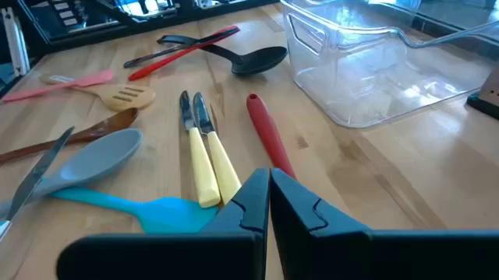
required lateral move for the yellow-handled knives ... left
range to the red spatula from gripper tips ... 159mm
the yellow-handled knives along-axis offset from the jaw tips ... 121mm
